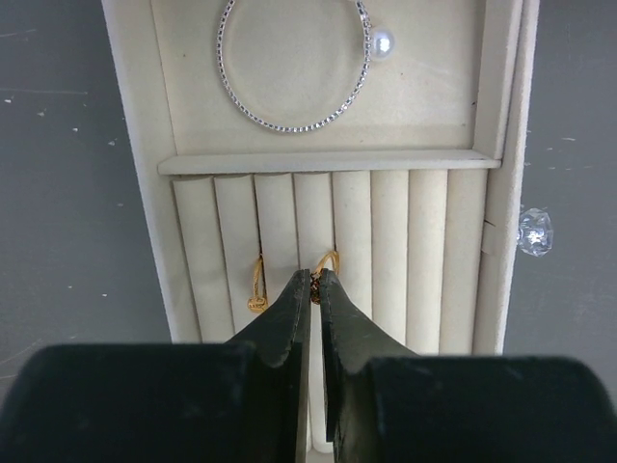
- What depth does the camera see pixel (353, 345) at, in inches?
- about 3.0 inches
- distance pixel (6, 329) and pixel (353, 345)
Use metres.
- about 0.195 metres
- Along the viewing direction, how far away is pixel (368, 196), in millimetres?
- about 147 millimetres
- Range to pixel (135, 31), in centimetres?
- about 12.5 centimetres
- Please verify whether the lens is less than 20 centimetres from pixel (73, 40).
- yes
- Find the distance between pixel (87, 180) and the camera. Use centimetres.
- about 16.0 centimetres
